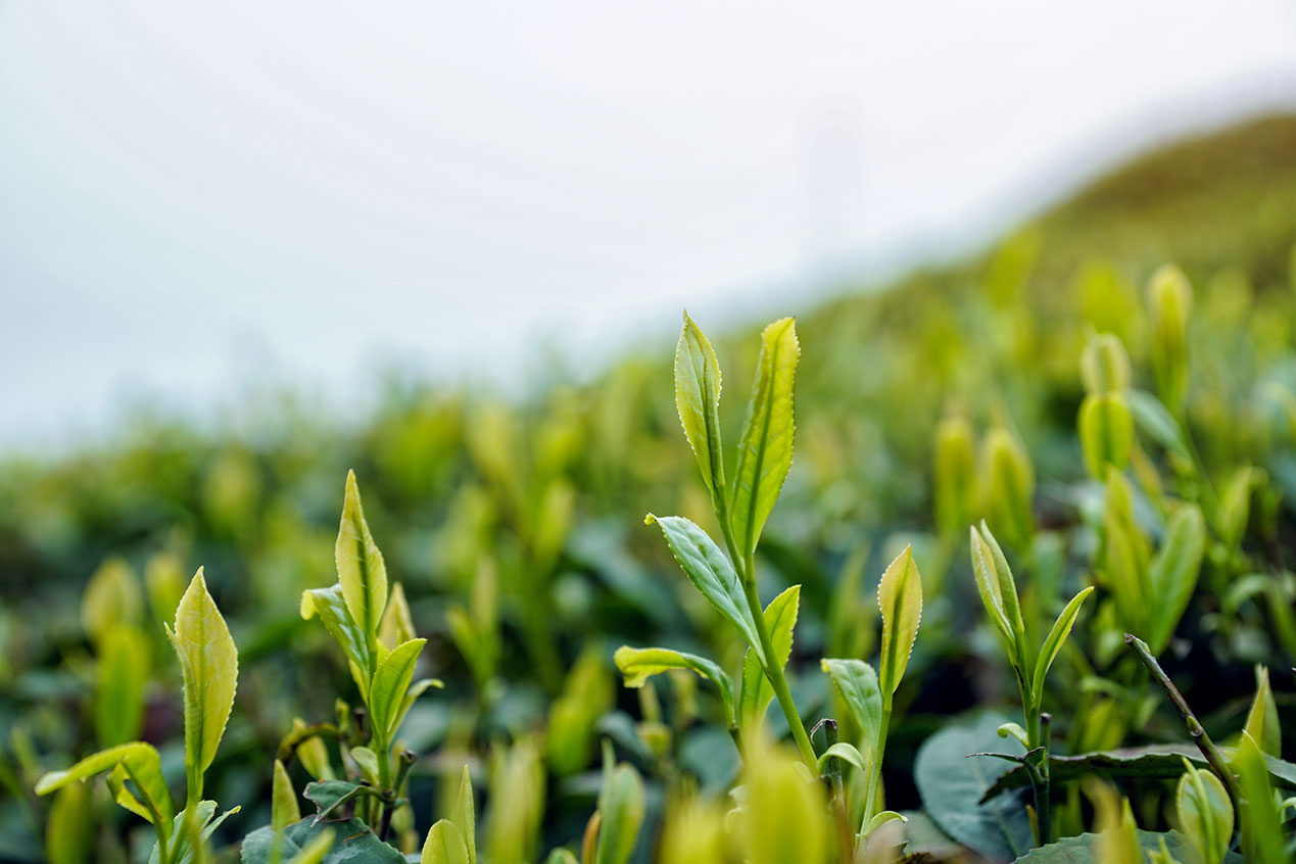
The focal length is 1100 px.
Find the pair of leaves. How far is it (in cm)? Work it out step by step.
Position in the image: (756, 425)
Edges: (685, 314), (751, 552)
Size in the image = √((751 − 685)² + (552 − 314)²) = 247 px
Actual size ≈ 4.1 cm
Distance from the camera = focal length × actual size ÷ size in the image = 1100 × 4.1 ÷ 247 = 18.3 cm
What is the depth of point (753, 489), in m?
0.184
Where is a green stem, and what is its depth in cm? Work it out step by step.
Position in the image: (776, 670)
Edges: (746, 561), (810, 771)
Size in the image = √((810 − 746)² + (771 − 561)²) = 220 px
Actual size ≈ 3.6 cm
Distance from the camera = focal length × actual size ÷ size in the image = 1100 × 3.6 ÷ 220 = 18.0 cm
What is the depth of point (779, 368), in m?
0.180
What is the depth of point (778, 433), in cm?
18.2
